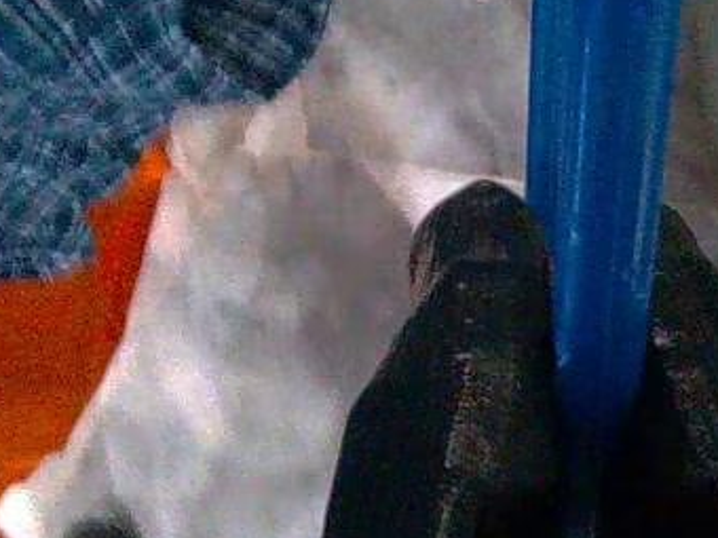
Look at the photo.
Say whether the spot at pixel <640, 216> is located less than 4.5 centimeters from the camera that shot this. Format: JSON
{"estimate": false}

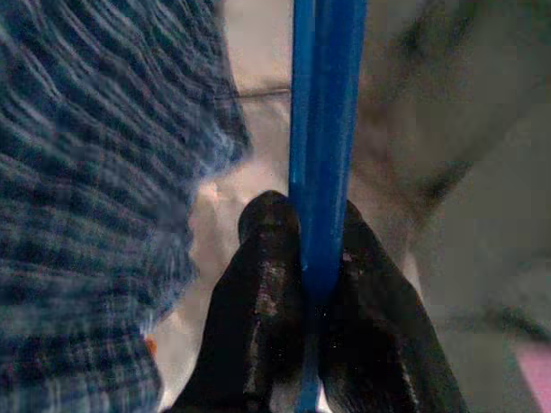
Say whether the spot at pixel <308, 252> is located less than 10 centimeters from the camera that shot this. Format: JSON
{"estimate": true}

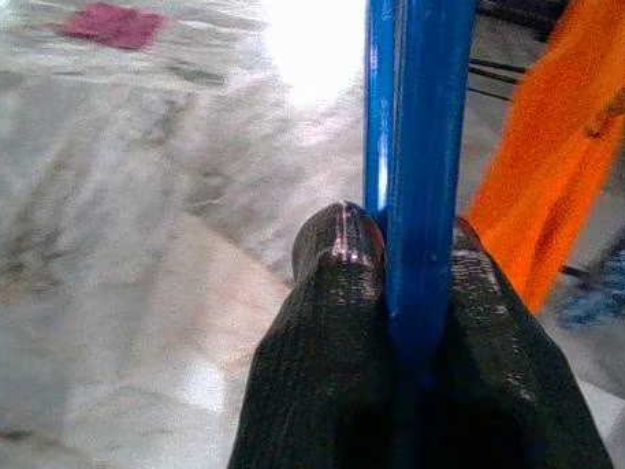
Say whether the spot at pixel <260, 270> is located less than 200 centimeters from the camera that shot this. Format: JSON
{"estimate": true}

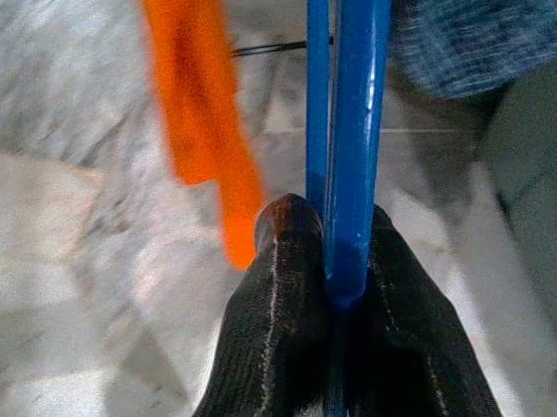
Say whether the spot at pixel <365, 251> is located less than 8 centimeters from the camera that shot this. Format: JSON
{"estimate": true}

